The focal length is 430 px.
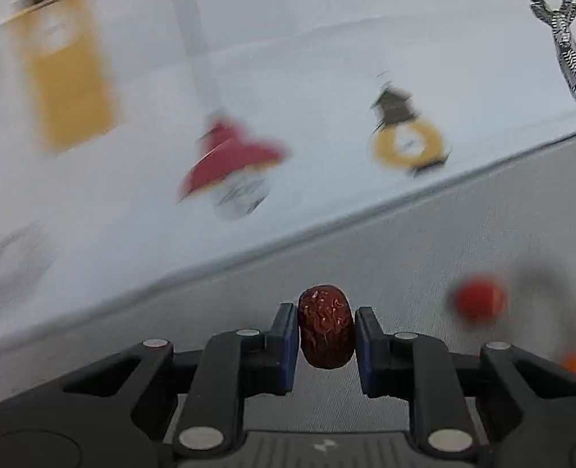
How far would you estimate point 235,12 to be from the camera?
0.930ft

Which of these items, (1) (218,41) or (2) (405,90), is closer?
(1) (218,41)

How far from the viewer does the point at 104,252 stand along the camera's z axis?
289 mm

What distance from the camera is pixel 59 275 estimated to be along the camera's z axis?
281mm

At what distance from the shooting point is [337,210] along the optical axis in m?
0.302

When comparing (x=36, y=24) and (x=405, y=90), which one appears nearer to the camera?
(x=36, y=24)

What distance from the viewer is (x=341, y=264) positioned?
0.279 meters

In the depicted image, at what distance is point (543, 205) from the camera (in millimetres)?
297

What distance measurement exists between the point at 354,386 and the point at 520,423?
0.188 metres

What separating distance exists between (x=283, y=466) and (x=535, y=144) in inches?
14.61

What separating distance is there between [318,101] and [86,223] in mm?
201

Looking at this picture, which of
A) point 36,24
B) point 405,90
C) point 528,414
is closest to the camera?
point 528,414

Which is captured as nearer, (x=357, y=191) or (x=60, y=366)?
(x=60, y=366)

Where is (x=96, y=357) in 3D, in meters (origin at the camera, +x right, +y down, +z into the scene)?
(-0.127, 0.082, 0.252)

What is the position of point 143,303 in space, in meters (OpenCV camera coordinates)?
(-0.097, 0.047, 0.271)

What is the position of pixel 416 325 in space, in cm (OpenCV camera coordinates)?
(8.0, 5.8, 25.5)

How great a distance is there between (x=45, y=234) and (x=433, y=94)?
1.106 ft

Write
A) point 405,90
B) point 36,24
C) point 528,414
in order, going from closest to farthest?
1. point 528,414
2. point 36,24
3. point 405,90

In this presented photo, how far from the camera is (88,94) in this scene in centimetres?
27.7

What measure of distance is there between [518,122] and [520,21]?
11.0 centimetres

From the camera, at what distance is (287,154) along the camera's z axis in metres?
0.312

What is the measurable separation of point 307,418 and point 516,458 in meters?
0.195

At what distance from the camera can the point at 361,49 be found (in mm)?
315
